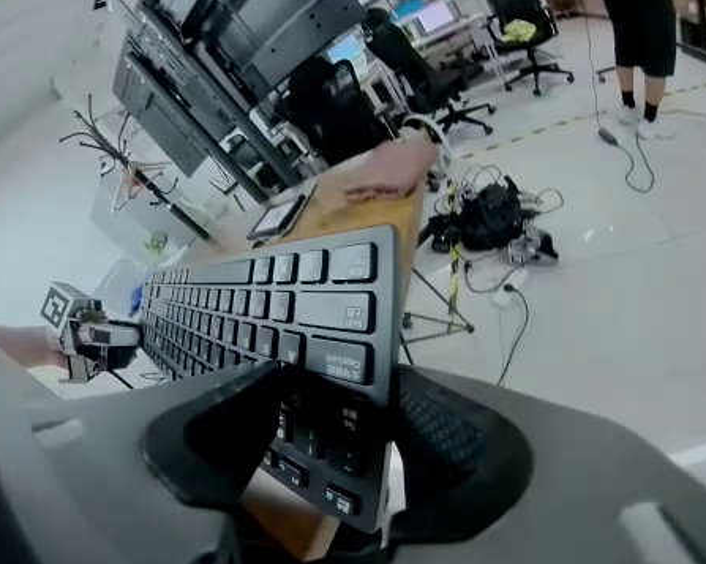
Which is closer to where the photo was taken from, the surface at (135,312) or the surface at (436,375)?
the surface at (436,375)
What's the depth to the keyboard @ (272,300) (m)?
~0.109 m
what's the real distance the keyboard @ (272,300) to the surface at (160,63)
[m]
~1.023 m
